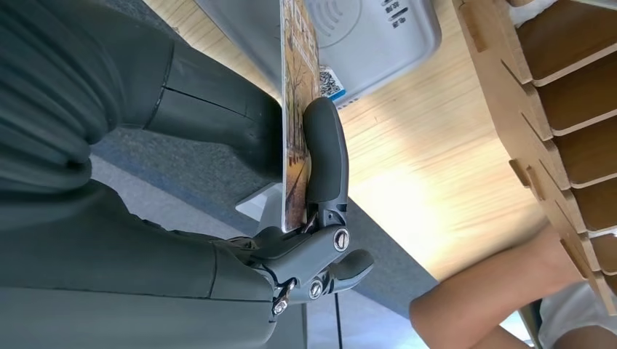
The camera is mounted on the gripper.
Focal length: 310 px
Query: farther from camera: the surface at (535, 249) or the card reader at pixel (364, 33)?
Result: The surface at (535, 249).
